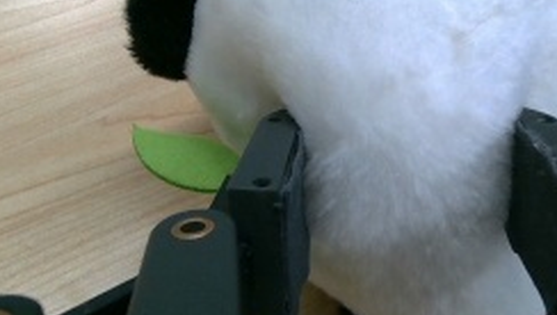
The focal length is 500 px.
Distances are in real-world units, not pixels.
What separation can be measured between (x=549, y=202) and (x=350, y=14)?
54 mm

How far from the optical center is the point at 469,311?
0.112 meters

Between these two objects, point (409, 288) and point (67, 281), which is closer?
point (409, 288)

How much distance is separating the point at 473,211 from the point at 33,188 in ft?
0.438

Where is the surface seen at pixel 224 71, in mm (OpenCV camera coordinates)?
(-12, -19, 114)

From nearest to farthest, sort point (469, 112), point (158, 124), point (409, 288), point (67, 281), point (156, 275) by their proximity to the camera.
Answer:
point (156, 275)
point (469, 112)
point (409, 288)
point (67, 281)
point (158, 124)

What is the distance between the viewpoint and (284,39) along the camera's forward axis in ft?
0.355

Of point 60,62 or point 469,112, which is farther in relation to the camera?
point 60,62

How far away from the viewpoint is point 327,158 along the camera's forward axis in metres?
0.094

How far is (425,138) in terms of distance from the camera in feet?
0.332

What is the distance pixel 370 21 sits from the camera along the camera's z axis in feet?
0.330

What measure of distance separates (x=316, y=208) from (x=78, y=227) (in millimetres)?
93

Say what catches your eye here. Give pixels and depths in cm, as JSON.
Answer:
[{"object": "green leaf", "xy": [176, 154], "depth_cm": 17.5}, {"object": "panda", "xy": [421, 37], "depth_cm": 9.9}]

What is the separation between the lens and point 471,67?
99 millimetres

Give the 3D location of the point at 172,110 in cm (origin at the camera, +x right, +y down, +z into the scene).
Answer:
(-3.7, -1.7, 18.6)

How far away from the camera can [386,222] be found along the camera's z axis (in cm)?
10.6

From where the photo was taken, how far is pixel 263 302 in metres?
0.081

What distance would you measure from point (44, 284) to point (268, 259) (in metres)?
0.098
